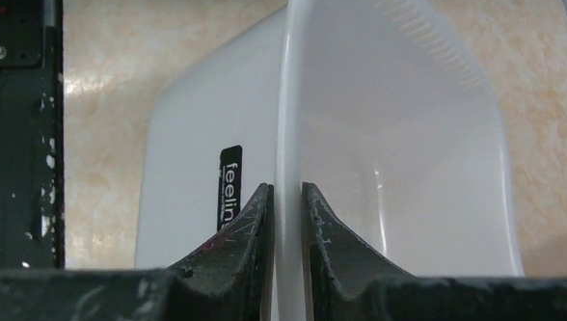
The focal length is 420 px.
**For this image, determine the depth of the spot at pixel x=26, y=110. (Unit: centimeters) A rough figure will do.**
It's about 41 centimeters away.

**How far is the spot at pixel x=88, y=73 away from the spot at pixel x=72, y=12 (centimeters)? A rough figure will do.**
Straight line: 7 centimeters.

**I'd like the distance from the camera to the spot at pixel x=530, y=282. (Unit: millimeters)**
Around 35 millimeters.

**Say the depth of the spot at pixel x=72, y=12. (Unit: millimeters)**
The spot at pixel x=72, y=12 sits about 448 millimeters away.

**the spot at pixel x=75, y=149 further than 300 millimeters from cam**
Yep

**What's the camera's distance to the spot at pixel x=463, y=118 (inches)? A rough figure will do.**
Somewhere near 14 inches.

